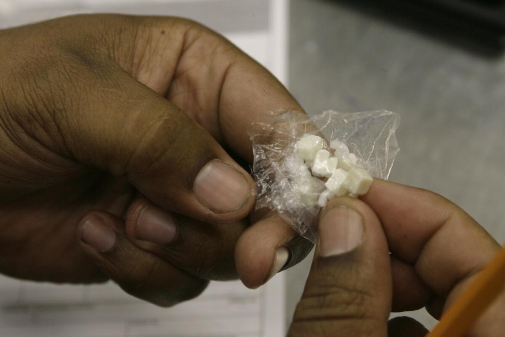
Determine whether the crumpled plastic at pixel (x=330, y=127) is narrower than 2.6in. yes
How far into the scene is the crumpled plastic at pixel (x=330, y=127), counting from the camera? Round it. 0.16m
